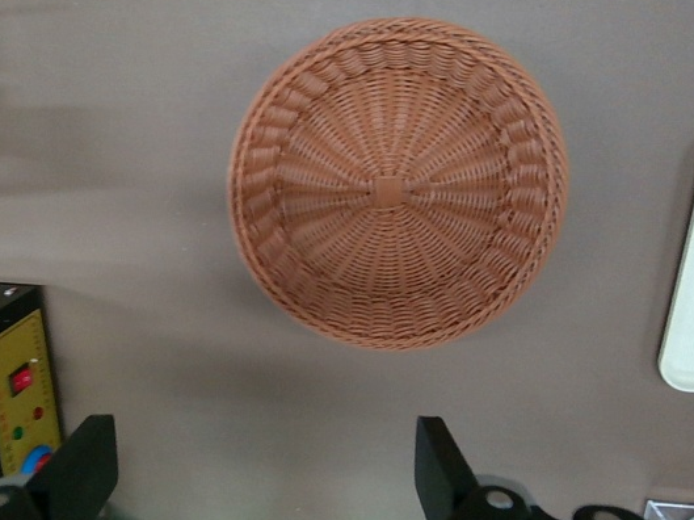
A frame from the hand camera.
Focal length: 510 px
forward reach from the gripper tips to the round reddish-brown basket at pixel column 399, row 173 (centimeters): 33.2
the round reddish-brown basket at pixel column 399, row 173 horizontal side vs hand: right
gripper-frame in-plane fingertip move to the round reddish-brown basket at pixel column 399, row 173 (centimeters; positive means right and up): [10.0, 7.9]
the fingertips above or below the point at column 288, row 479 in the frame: above
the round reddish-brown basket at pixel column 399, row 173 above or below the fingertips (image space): above
